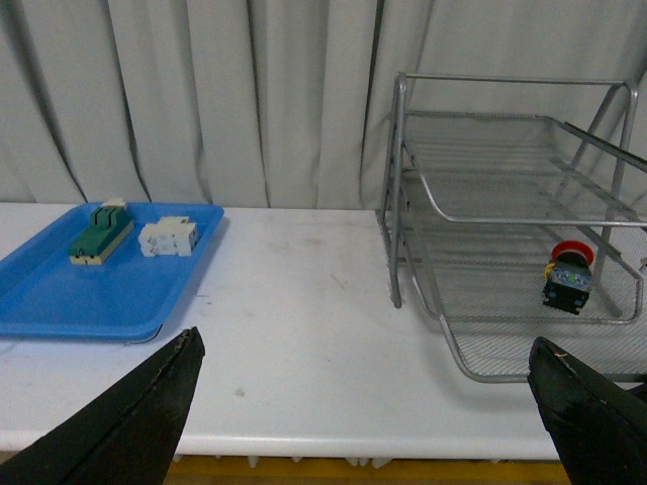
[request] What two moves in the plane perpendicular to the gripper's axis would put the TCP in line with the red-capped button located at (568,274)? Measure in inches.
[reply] right by 8.8 inches and down by 5.5 inches
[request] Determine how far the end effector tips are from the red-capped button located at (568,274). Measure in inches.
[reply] 13.9 inches
